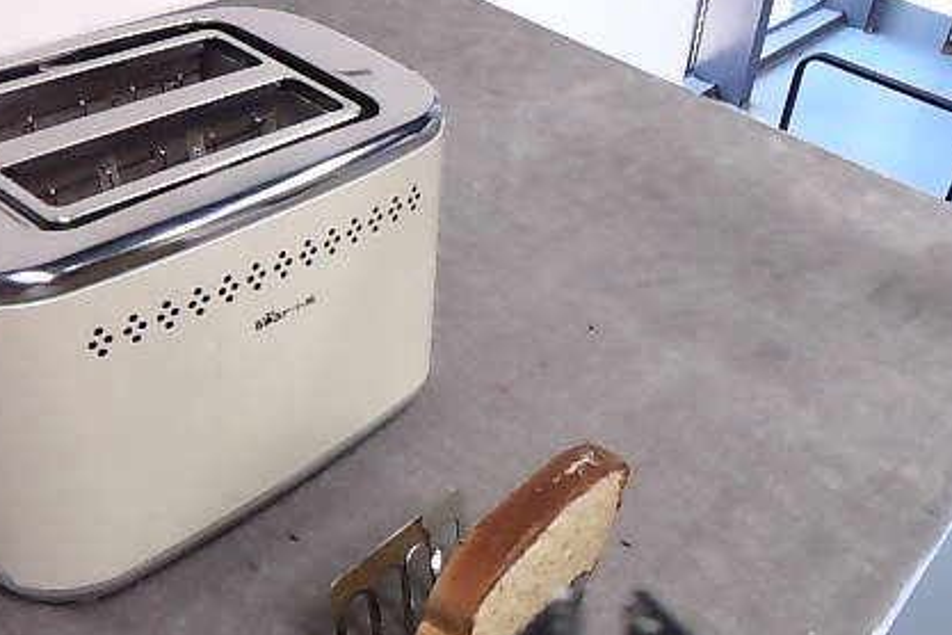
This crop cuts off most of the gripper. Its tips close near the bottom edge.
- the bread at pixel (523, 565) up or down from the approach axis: down
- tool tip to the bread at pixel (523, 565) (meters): 0.20
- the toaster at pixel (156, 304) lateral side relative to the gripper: left
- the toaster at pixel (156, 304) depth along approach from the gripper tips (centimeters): 25
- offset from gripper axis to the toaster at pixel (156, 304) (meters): left by 0.16, then down by 0.02
